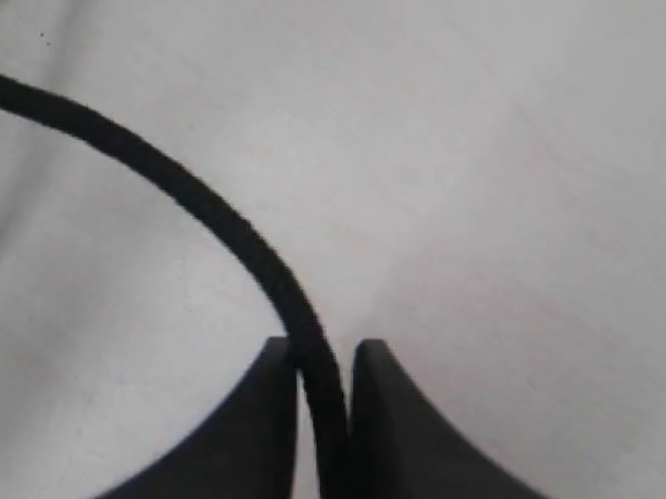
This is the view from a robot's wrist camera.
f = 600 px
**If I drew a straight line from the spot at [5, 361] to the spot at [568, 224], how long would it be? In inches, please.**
They're about 6.9 inches apart.

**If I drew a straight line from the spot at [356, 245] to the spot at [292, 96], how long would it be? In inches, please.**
They're about 2.1 inches apart.

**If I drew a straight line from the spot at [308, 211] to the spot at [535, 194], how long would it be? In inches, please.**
They're about 2.8 inches apart.

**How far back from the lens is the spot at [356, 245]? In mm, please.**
About 186 millimetres from the camera.

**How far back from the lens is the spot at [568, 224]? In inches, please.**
That's 7.4 inches.

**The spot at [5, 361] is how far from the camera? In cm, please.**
The depth is 18.0 centimetres.

